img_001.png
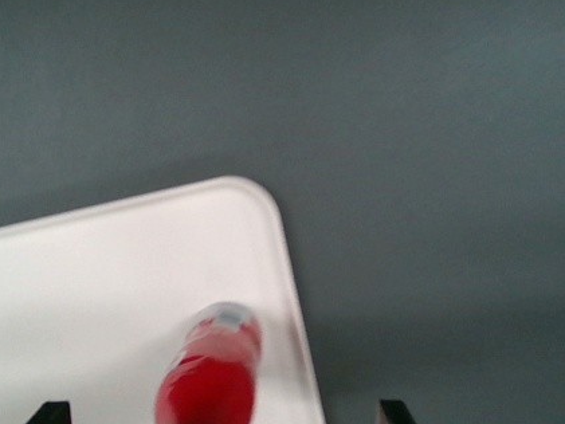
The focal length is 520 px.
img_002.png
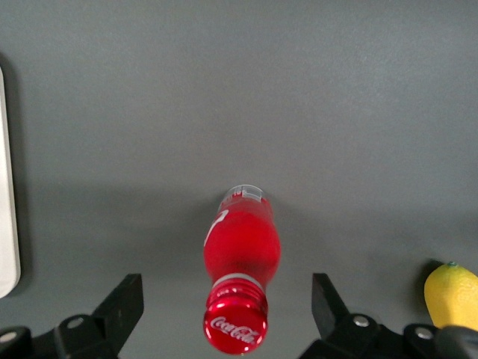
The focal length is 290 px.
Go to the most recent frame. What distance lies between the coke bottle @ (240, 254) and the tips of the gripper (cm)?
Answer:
1.6 cm
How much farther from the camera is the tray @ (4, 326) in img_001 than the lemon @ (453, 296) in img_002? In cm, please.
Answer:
4.6 cm
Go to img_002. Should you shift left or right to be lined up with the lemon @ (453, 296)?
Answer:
Right
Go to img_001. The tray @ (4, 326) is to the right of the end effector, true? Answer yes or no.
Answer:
No
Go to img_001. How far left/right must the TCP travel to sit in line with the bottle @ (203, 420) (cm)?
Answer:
Left: 0.8 cm
